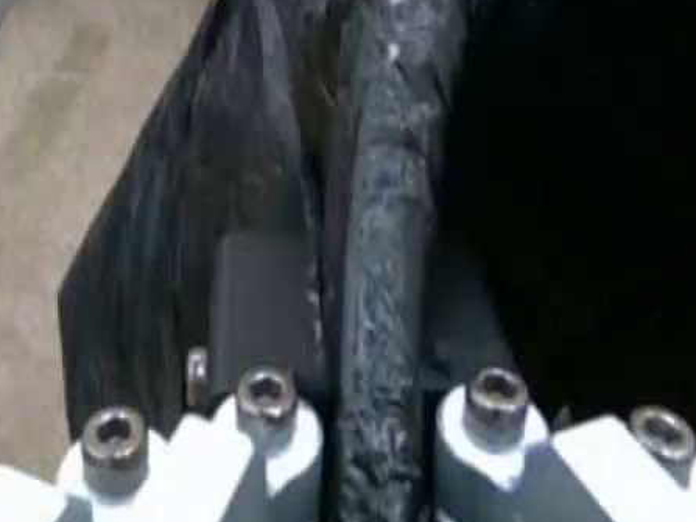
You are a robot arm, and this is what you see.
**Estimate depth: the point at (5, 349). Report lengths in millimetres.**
596 millimeters

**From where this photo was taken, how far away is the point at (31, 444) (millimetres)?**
555 millimeters

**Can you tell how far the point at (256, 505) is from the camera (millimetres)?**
83 millimeters

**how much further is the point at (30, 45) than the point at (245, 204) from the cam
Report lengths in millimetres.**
710 millimeters

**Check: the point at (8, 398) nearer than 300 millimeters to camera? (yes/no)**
no

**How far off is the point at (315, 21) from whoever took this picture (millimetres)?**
116 millimeters

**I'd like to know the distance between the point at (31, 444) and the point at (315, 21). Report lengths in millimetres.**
514 millimeters

